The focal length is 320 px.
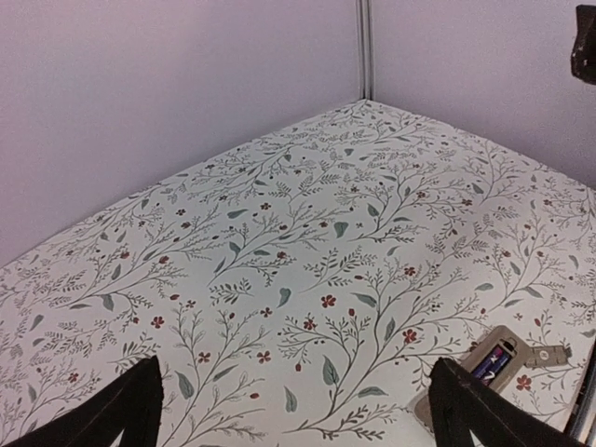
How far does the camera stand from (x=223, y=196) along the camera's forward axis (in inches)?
20.49

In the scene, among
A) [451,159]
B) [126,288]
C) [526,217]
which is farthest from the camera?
[451,159]

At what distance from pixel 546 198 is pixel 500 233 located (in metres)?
0.16

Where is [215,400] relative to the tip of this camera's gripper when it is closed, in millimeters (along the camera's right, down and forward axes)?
(-75, 117, 164)

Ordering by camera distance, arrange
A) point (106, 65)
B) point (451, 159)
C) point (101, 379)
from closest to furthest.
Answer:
point (101, 379), point (106, 65), point (451, 159)

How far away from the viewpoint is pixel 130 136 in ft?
1.73

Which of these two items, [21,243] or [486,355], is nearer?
[486,355]

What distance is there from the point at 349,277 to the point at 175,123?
44.9cm

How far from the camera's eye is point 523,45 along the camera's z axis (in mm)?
476

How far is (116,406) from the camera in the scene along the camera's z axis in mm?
65

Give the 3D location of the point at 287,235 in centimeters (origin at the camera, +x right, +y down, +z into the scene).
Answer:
(-1.1, 2.1, 43.0)

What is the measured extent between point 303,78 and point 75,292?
661mm

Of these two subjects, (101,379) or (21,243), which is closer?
(101,379)

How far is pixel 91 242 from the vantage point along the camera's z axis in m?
0.46

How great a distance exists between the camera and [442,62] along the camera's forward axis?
657mm

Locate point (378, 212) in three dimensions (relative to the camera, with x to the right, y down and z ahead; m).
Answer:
(0.120, -0.010, 0.448)

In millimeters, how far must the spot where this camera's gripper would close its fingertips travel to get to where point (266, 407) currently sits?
197

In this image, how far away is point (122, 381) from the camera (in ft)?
0.24

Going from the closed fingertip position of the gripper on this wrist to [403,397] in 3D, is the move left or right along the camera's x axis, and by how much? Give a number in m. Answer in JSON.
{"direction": "right", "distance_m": 0.096}

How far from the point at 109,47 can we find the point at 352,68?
630 mm

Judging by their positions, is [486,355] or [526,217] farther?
[526,217]

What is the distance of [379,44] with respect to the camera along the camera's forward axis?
770 millimetres

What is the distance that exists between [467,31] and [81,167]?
853 mm

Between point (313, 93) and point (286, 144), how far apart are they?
21.3 centimetres

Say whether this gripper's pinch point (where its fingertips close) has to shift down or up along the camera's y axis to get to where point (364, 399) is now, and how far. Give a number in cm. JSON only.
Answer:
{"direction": "down", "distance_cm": 10.8}

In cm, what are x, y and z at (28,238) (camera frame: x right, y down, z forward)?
(-50.7, 3.7, 45.7)

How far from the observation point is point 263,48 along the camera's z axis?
0.62 metres
